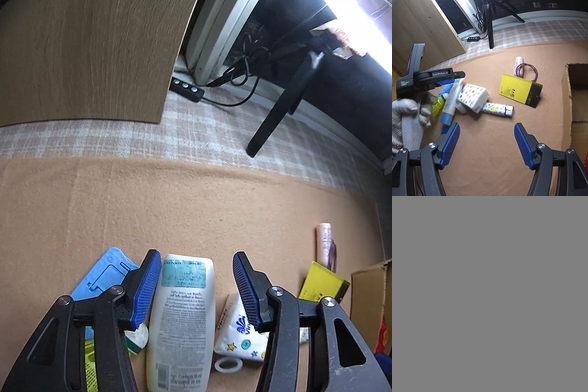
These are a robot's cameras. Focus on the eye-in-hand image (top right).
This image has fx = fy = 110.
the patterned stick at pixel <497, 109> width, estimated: 2.4 centimetres
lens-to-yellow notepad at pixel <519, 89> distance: 22.1 centimetres
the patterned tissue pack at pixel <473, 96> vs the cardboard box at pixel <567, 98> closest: the cardboard box
